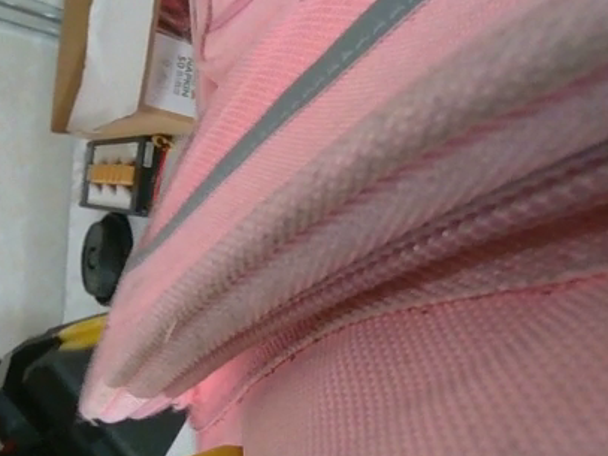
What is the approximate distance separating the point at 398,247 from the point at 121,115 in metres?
0.405

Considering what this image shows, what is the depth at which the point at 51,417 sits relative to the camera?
203 millimetres

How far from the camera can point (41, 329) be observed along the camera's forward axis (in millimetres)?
698

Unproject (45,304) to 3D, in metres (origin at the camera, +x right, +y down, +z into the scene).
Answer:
(-0.323, 0.095, 0.705)

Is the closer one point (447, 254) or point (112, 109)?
point (447, 254)

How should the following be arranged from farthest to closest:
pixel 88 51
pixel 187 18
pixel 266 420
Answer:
pixel 88 51
pixel 187 18
pixel 266 420

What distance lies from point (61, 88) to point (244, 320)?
1.833 feet

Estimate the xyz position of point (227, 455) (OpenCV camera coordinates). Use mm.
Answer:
(-11, 33, 84)

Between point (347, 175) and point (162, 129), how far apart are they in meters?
0.417

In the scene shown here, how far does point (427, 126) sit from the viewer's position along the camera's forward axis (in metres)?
0.057

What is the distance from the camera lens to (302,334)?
80 millimetres

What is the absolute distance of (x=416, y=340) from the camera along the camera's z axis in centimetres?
6.5

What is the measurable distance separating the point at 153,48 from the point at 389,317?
37.4cm

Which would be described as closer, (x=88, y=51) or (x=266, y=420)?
(x=266, y=420)

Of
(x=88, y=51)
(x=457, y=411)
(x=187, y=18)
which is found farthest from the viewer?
(x=88, y=51)

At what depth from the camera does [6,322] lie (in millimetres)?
673

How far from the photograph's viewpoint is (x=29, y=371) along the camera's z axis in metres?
0.208

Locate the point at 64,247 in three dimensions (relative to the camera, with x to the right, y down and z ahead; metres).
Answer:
(-0.306, 0.025, 0.729)

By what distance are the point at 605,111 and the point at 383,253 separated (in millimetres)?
25

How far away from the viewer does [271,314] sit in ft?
0.251

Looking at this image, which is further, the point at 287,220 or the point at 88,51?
the point at 88,51

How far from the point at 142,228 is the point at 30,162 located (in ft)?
0.963

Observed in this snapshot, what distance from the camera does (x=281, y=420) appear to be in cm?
7.3
